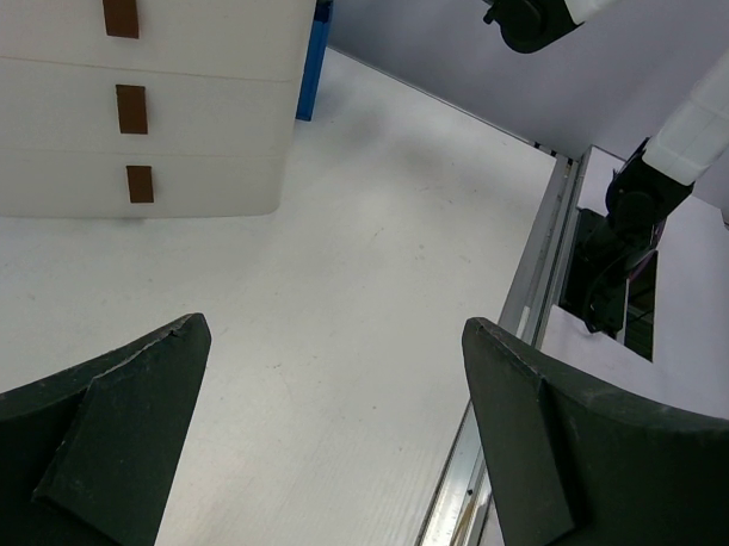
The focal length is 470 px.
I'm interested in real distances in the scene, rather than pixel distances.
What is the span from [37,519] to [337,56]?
31.40 inches

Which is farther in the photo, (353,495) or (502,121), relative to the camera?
(502,121)

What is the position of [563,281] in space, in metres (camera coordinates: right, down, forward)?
(0.229, 0.010, 0.545)

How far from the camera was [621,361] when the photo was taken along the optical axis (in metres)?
0.49

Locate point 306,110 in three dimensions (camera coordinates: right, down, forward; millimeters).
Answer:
(-77, -214, 613)

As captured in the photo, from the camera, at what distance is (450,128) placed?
0.71m

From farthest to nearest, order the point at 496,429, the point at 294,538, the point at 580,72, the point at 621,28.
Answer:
1. the point at 580,72
2. the point at 621,28
3. the point at 294,538
4. the point at 496,429

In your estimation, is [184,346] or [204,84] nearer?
[184,346]

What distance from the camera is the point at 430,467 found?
1.198 ft

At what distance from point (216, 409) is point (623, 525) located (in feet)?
1.07

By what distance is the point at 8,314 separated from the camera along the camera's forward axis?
351 mm

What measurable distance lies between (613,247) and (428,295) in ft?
0.75

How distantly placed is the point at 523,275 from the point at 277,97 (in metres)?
0.33

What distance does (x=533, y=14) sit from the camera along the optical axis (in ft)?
1.51

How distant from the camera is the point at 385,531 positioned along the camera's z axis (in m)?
0.33

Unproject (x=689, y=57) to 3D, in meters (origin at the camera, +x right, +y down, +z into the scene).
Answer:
(0.445, -0.295, 0.650)

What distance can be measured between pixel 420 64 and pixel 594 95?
28.1cm

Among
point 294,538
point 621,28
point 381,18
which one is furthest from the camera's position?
point 381,18

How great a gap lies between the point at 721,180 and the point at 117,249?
0.85 m

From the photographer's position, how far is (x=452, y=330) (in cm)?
45.9

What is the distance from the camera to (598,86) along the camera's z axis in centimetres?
71.5

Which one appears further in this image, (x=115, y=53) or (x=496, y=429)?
(x=115, y=53)

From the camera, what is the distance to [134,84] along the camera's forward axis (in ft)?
1.12
